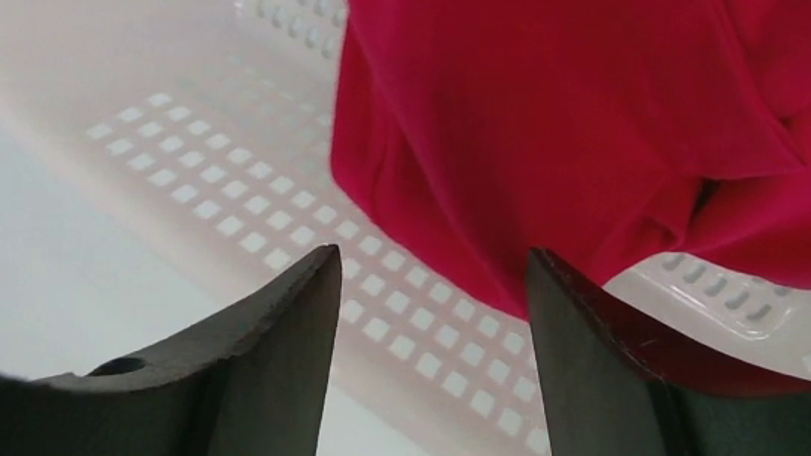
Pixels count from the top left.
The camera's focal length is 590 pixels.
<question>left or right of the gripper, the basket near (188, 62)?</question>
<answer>left</answer>
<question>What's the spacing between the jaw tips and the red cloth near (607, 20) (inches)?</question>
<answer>approx. 2.9 inches</answer>
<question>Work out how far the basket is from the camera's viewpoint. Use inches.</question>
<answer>approx. 9.6 inches</answer>
